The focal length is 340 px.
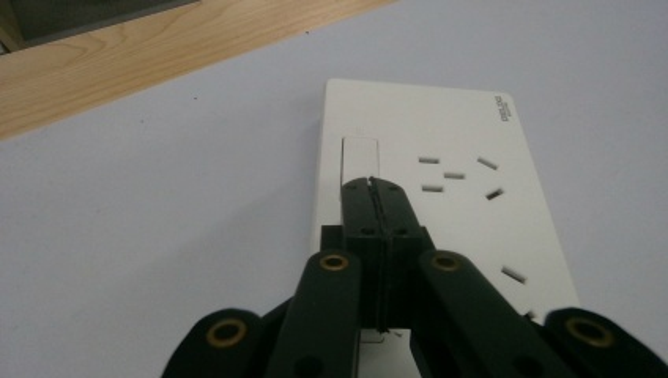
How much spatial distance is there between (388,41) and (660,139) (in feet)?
0.515

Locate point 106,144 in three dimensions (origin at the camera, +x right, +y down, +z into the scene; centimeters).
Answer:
(-10.4, -2.0, 15.5)

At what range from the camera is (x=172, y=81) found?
179mm

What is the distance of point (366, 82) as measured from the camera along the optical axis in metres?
0.150

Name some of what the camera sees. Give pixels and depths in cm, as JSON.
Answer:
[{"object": "rocker switch", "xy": [359, 156], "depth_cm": 12.8}]

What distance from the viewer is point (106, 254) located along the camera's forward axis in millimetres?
128

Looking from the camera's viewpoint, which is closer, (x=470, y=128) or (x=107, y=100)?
(x=470, y=128)

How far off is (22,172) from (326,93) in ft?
0.440

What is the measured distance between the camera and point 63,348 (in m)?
0.111

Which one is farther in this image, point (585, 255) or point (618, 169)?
point (618, 169)

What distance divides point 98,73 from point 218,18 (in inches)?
3.45

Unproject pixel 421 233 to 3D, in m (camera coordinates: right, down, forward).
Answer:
(0.020, 0.010, 0.078)

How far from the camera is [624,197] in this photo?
0.159 m

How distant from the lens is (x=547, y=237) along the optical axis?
118 mm

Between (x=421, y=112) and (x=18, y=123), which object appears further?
(x=18, y=123)

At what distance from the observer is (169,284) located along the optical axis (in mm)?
124

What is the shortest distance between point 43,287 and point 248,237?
0.073 m

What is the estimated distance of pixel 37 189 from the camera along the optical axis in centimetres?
14.1
